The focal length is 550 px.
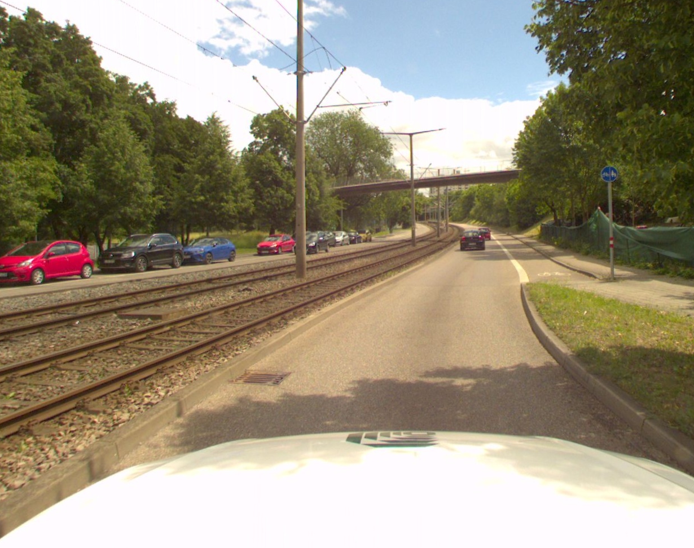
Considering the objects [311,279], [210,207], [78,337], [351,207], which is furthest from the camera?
[351,207]

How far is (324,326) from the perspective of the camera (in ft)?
28.3

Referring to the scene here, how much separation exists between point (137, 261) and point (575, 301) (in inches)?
760

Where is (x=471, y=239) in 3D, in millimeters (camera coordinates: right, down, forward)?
(8517, -2378, 36555)

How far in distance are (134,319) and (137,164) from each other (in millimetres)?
19348

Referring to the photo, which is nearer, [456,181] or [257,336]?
[257,336]

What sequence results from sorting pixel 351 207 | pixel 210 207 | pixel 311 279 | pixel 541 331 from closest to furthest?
pixel 541 331, pixel 311 279, pixel 210 207, pixel 351 207

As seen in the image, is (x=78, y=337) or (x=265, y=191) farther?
(x=265, y=191)

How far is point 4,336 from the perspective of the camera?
9.12 m

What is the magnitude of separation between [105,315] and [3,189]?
11.1 meters

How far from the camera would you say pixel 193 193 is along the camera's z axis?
3649 cm

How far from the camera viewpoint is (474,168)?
65.0 metres

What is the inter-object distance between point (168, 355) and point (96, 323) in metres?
3.85

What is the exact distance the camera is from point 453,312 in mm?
9891

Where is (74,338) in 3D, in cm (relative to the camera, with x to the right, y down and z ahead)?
(-429, 97, 913)

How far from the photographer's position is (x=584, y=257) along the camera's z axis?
75.4 feet

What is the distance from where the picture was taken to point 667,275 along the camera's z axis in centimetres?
1378

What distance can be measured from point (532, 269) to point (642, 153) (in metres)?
15.6

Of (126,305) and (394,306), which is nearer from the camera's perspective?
(394,306)

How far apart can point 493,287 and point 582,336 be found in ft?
24.2

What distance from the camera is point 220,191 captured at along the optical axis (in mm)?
37238

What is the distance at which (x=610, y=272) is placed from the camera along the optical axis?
15487mm

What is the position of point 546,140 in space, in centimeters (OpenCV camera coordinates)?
(1121, -740, 2943)
